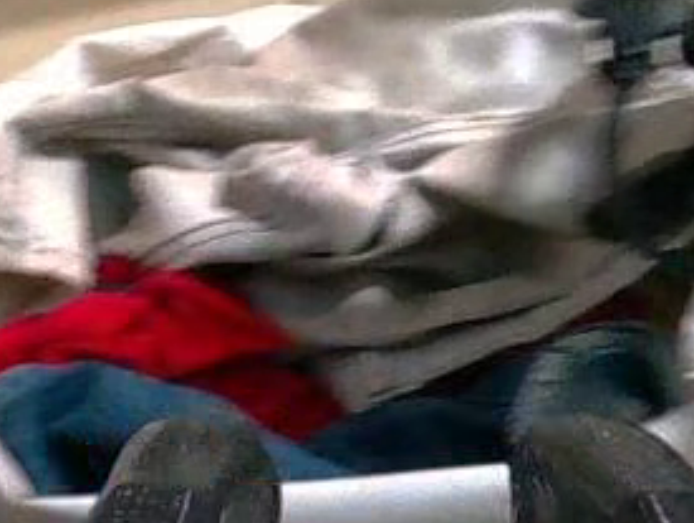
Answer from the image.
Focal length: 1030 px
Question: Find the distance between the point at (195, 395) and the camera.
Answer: About 28.3 centimetres

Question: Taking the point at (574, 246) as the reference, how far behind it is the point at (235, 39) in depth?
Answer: About 11.0 centimetres

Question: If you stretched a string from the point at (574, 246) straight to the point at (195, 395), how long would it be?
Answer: About 17.5 centimetres

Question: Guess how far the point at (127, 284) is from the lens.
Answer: About 39.8 centimetres

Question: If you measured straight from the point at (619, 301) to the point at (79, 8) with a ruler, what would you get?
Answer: About 33.5 centimetres

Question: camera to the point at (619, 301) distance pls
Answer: About 39.2 centimetres

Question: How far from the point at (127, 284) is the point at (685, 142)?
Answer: About 20.9 centimetres

